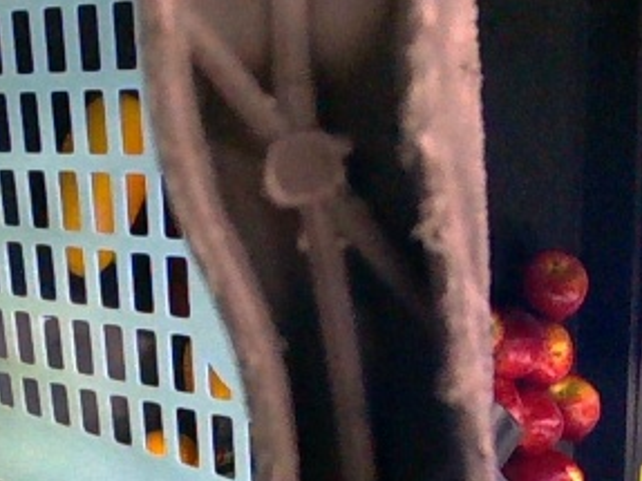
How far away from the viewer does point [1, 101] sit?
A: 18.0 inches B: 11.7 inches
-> B
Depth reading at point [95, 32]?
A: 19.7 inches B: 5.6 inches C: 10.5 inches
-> C
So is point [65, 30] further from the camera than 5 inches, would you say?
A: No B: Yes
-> B
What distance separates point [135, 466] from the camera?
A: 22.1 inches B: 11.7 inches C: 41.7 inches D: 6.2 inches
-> B
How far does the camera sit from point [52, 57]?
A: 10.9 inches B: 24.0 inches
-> A
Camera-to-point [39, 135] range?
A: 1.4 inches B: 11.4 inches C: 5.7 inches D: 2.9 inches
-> B
